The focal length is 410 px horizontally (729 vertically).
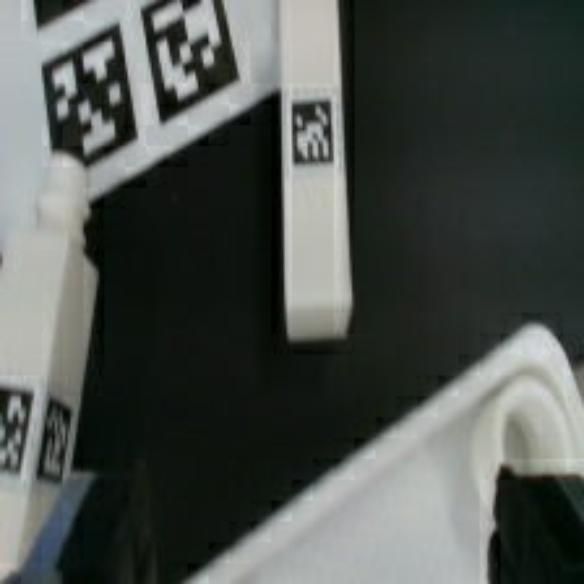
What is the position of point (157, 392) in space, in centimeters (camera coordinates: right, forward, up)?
(-7.0, 20.8, -3.0)

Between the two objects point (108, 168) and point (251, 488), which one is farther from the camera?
point (108, 168)

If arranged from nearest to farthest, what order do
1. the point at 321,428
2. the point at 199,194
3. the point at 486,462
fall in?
the point at 486,462, the point at 321,428, the point at 199,194

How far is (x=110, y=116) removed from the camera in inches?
9.36

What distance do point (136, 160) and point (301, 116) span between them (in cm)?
9.7

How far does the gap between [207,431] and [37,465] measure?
0.073 metres

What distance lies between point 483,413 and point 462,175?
77mm

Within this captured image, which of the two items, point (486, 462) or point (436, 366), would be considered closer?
point (486, 462)

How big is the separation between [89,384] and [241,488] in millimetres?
83

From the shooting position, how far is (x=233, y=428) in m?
0.204

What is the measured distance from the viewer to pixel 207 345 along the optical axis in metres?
0.212

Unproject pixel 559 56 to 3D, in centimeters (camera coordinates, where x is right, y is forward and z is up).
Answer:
(15.3, 24.0, 7.6)

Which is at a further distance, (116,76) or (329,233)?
(116,76)

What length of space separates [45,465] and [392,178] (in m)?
0.188

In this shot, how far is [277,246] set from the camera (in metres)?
0.221

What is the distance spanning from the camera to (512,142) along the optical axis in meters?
0.230

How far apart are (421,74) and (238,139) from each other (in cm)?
10.7

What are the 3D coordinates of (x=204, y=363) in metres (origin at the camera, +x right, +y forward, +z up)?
(-0.047, 0.211, -0.022)

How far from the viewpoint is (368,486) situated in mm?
196

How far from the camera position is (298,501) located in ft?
0.640

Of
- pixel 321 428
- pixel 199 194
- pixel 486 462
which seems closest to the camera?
pixel 486 462

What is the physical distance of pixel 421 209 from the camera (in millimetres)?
224

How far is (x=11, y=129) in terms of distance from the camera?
238 millimetres
